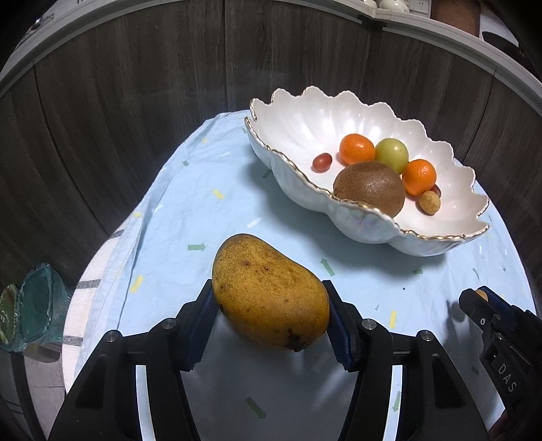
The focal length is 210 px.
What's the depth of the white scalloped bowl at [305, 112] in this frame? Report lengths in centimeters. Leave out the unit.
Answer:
25.2
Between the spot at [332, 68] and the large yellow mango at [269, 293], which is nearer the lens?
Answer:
large yellow mango at [269, 293]
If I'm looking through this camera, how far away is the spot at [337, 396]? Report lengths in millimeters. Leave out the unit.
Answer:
92
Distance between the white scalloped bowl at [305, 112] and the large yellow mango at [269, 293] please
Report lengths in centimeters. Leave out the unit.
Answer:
25.5
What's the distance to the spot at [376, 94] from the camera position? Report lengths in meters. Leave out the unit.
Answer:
0.467
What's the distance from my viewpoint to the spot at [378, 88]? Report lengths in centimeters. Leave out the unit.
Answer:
45.1
